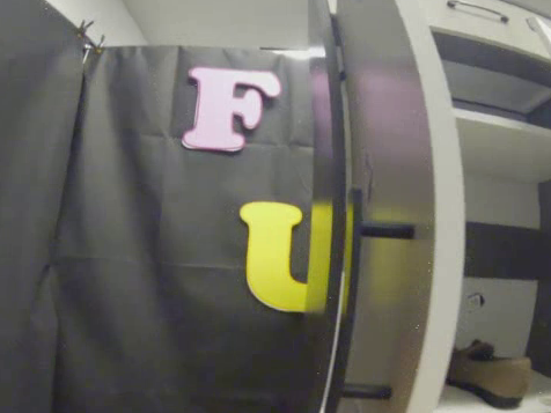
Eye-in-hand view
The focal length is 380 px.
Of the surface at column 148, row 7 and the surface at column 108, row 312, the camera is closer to the surface at column 108, row 312.
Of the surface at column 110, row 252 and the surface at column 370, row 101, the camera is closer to the surface at column 370, row 101.
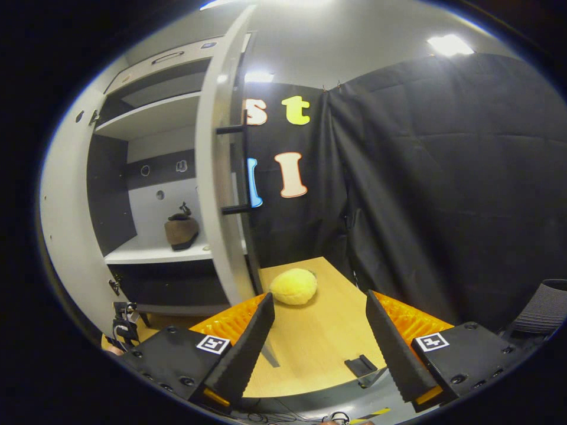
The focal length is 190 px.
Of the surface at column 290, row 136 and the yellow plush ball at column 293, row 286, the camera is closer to the yellow plush ball at column 293, row 286.
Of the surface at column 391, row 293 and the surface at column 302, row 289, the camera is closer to the surface at column 302, row 289.
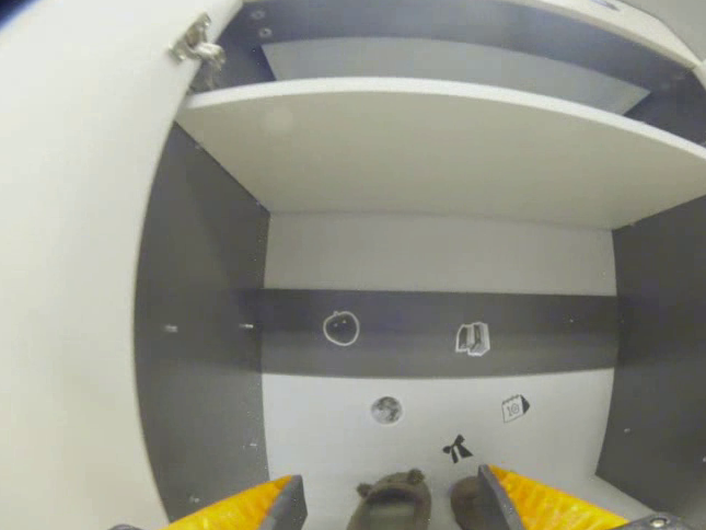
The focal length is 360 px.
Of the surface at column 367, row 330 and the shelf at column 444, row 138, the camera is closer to the shelf at column 444, row 138.
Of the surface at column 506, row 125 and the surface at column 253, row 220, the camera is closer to the surface at column 506, row 125.
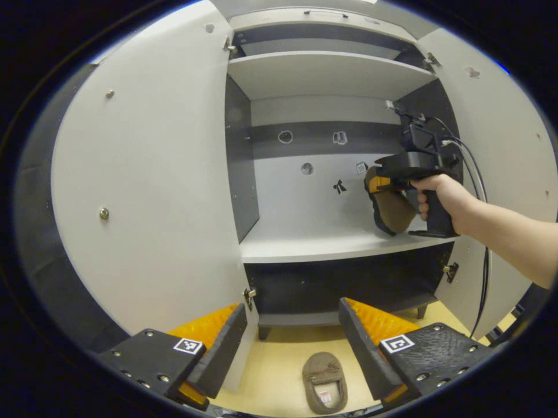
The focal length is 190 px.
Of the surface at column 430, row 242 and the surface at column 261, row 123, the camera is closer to the surface at column 430, row 242.
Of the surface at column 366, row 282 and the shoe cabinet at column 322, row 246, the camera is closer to the shoe cabinet at column 322, row 246.
